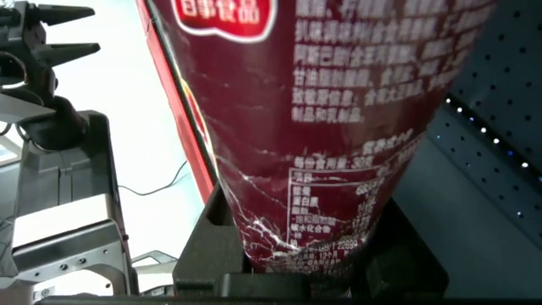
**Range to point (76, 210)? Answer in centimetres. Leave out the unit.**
45.2

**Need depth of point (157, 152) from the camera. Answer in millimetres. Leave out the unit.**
1481

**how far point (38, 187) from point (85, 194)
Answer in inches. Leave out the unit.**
3.3

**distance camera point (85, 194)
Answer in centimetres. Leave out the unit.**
47.1

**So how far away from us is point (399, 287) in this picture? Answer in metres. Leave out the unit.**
0.068

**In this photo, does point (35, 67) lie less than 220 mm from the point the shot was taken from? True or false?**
False

